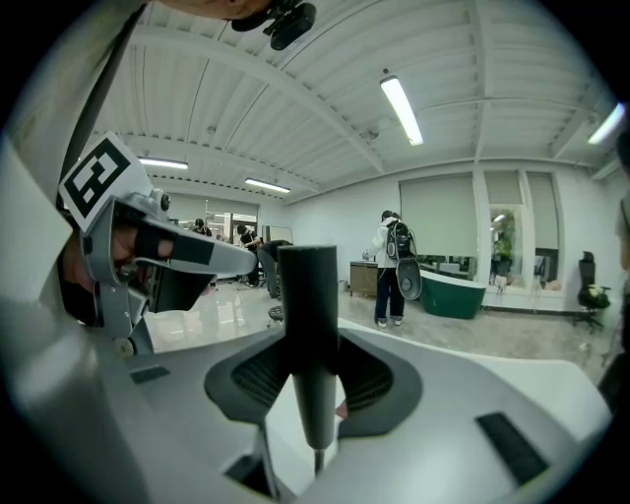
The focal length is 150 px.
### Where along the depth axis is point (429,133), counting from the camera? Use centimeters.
166.3 centimeters

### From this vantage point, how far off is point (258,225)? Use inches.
186.0 inches

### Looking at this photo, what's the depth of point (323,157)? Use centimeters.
274.3 centimeters

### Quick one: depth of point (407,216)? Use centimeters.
288.4 centimeters

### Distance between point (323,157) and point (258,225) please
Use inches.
120.2 inches

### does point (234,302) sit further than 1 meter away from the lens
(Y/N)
Y

